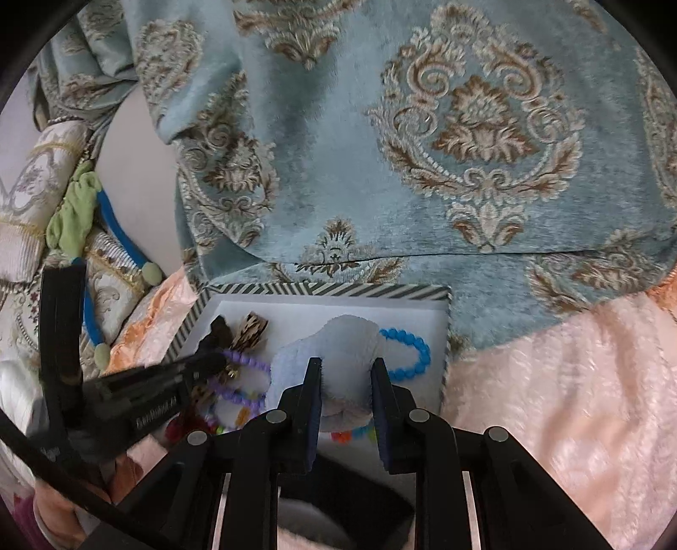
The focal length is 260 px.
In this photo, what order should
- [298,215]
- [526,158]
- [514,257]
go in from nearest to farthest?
1. [526,158]
2. [514,257]
3. [298,215]

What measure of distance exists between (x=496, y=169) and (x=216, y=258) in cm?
39.1

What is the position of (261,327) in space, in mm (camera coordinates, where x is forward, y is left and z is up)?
(279, 88, -30)

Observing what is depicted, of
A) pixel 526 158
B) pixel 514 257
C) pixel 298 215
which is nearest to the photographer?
pixel 526 158

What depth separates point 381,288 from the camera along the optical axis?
248mm

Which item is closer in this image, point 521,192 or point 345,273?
point 521,192

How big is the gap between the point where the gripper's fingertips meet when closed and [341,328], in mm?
22

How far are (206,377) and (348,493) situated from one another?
136 mm

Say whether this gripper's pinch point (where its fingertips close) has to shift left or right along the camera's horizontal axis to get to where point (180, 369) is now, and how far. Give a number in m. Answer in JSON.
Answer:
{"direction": "left", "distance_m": 0.117}

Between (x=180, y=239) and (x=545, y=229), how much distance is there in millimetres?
511

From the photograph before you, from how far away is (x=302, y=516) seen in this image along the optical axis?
0.509ft

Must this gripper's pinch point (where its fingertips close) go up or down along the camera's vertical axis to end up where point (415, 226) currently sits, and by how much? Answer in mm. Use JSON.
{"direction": "up", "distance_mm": 111}

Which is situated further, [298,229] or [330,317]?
[298,229]

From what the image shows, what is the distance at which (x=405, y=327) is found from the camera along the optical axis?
0.798 feet

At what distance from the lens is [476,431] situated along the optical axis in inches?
6.24

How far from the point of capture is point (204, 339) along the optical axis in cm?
28.5

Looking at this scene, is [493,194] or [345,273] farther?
[345,273]

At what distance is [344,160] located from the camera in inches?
9.65

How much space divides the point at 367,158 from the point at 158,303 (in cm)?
53.6

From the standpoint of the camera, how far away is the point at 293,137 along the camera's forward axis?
240 mm

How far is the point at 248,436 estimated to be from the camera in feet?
0.206

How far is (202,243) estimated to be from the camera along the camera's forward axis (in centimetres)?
35.2

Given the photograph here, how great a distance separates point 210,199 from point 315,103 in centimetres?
18.8

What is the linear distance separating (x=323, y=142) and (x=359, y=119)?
4.7cm

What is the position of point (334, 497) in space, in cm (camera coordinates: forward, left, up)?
(14.0, 0.4, -13.3)

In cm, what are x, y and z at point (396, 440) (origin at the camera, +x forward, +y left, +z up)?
(6.7, -1.6, -4.1)

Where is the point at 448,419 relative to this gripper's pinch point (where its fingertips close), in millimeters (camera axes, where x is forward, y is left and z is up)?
(45, -82, -56)
